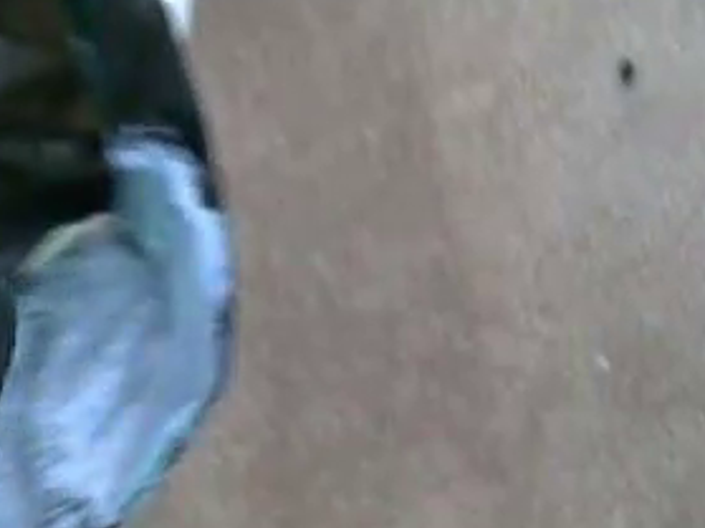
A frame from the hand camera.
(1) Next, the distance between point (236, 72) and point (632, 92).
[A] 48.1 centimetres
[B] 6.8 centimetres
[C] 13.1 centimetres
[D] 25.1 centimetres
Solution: [D] 25.1 centimetres
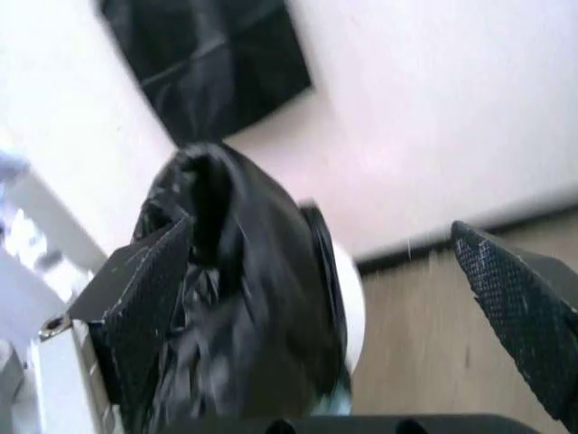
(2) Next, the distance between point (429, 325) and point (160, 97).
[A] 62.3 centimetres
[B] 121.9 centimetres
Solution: [A] 62.3 centimetres
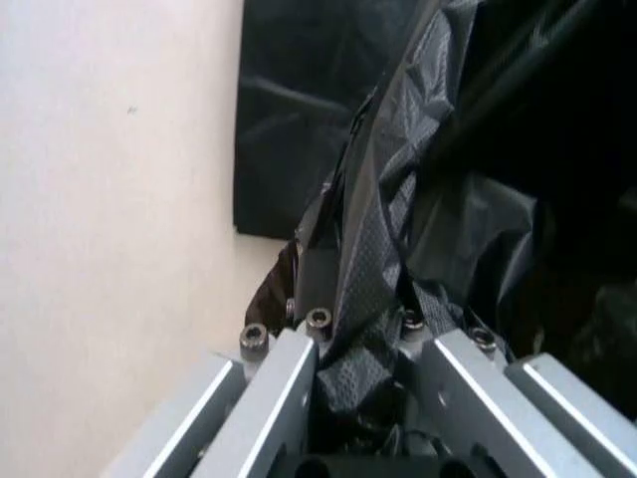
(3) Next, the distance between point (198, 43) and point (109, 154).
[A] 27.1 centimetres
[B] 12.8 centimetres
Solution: [B] 12.8 centimetres
